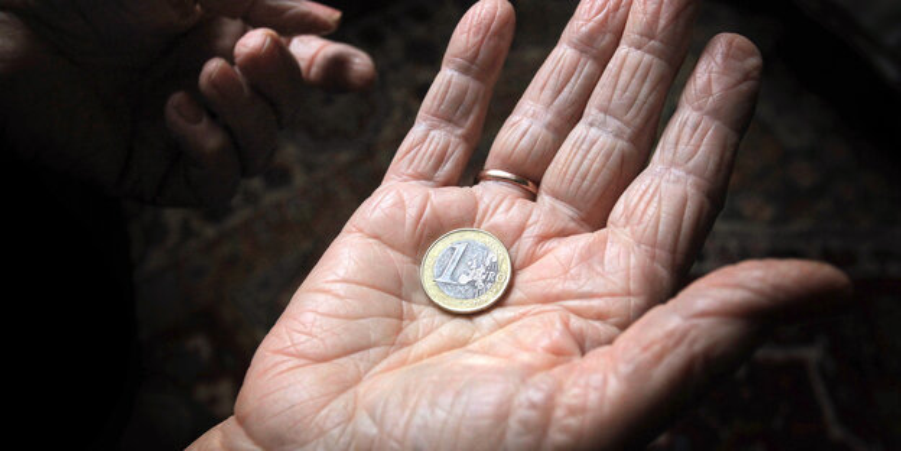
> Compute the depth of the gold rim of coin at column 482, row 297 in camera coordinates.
~19 cm.
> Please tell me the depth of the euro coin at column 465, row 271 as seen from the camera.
~19 cm.
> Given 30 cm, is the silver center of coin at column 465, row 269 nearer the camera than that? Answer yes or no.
Yes.
